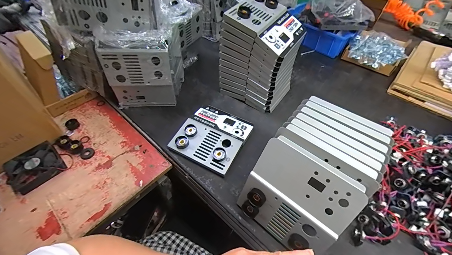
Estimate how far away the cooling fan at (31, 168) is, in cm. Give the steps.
Edges: (6, 183), (58, 152)
Physical span: about 13.8 cm
Span in the image = sqrt((58 - 6)^2 + (183 - 152)^2) = 61 px
Focal length: about 200 px
Distance = focal length * physical span / span in the image = 200 * 13.8 / 61 = 45.2 cm
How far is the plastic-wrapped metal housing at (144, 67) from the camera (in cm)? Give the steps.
Edges: (98, 59), (182, 59)
Physical span: about 22.0 cm
Span in the image = 182 - 98 = 84 px
Distance = focal length * physical span / span in the image = 200 * 22.0 / 84 = 52.4 cm
